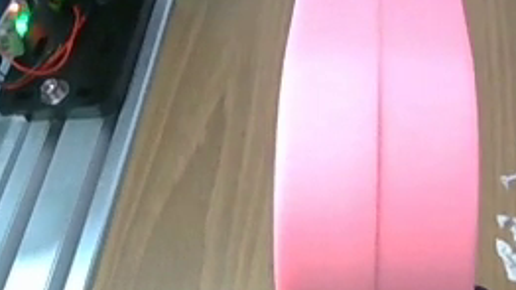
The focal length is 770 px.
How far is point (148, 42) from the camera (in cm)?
43.4
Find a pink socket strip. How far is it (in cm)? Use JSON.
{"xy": [379, 105], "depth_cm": 6.3}
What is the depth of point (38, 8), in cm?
43.9
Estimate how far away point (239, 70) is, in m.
0.41
